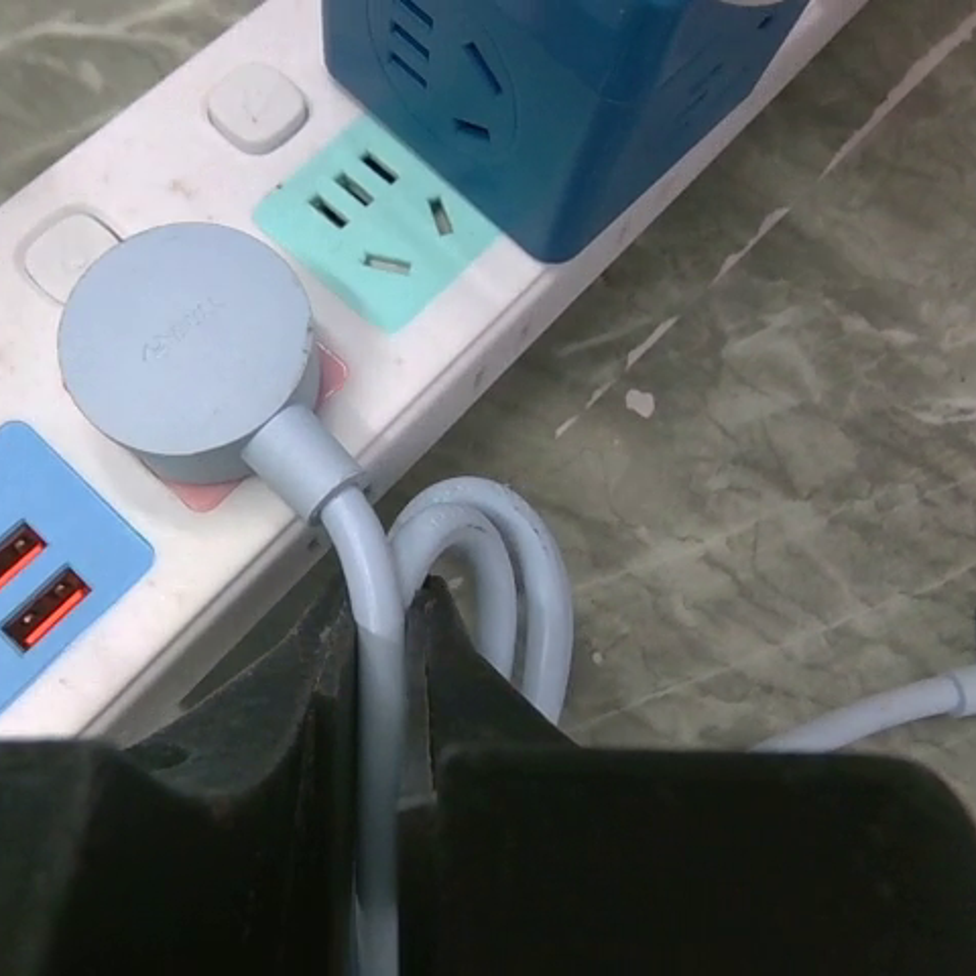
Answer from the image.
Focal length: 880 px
Operator: For the slowest grab of the round grey-blue plug, should the gripper parked at the left or right edge of the picture be used?
Robot: right
Operator: If a spotlight crossed the photo starting at the left edge, would it light the round grey-blue plug after or before lighting the centre?
Robot: before
